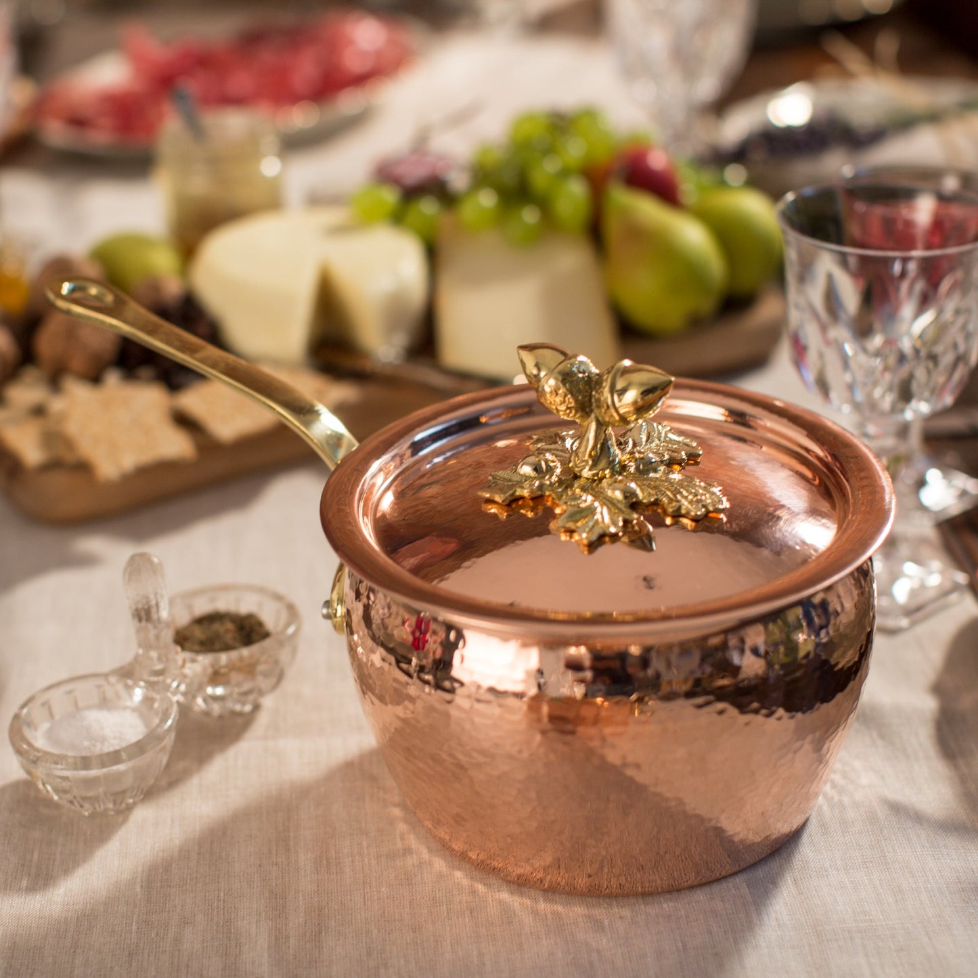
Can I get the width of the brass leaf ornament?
Close to 80 mm.

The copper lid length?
I'd put the copper lid at 180 mm.

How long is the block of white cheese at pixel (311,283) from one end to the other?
Best guess, 127 mm.

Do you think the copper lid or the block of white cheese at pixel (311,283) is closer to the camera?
The copper lid is in front.

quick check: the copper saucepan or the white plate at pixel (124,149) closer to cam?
It looks like the copper saucepan is nearer.

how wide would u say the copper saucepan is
Maybe 167 mm.

